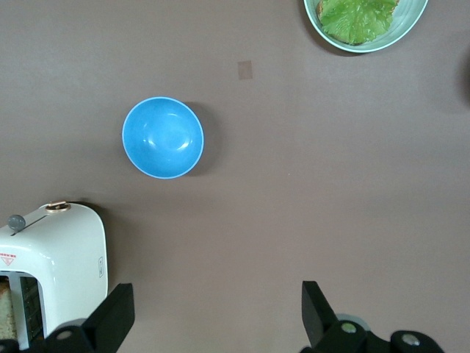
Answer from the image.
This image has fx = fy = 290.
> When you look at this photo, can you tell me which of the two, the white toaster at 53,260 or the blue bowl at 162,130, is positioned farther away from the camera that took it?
blue bowl
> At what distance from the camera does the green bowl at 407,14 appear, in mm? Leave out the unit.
463
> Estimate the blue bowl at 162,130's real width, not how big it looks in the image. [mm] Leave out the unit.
134
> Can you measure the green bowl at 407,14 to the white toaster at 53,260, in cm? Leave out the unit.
68.1
